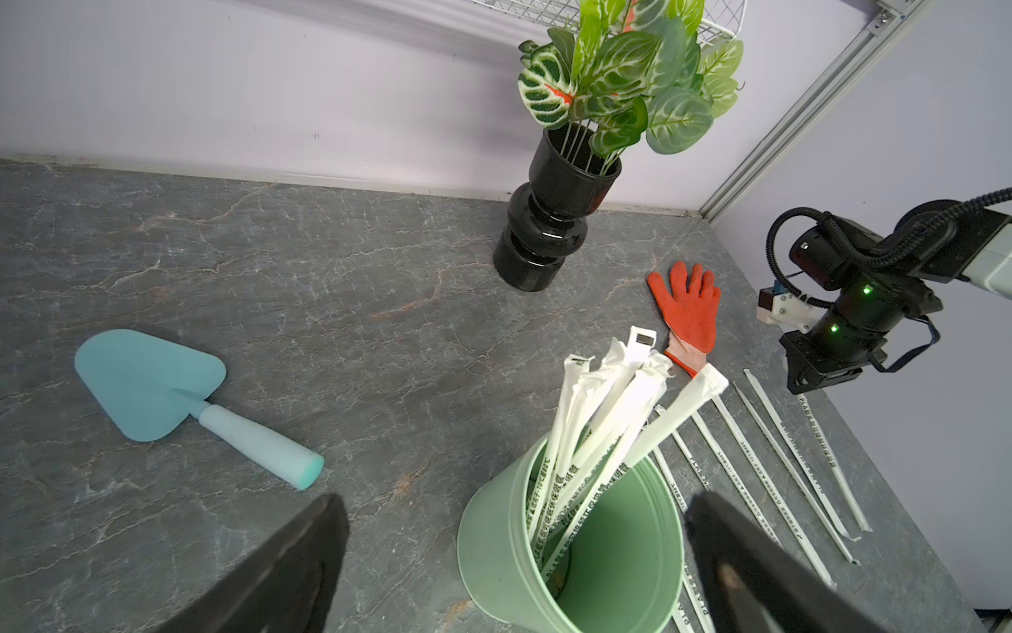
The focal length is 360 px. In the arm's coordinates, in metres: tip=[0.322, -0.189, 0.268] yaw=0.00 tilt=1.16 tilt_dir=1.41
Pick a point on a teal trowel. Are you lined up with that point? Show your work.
Teal trowel: at (164, 394)
Where the gripper would land if it went straight down: (403, 577)
Error right in the image ≈ -0.210 m
Error up in the image ≈ 0.110 m
Image right, in the arm's axes = (cos(yaw), sin(yaw)) = (cos(0.00), sin(0.00)) = (1.000, 0.000)
Image up, in the arm's axes = (-sin(yaw), cos(yaw)) = (0.000, 1.000)
Move = error right × image right + error up × image up = -0.210 × (1.000, 0.000) + 0.110 × (0.000, 1.000) = (-0.210, 0.110) m
Goal = tip + move = (0.322, -0.189) + (-0.210, 0.110) = (0.112, -0.079) m
Distance to move = √((-0.210)² + 0.110²) = 0.237 m
Lined up (within 0.02 m)? 0.237 ≥ 0.02, so no
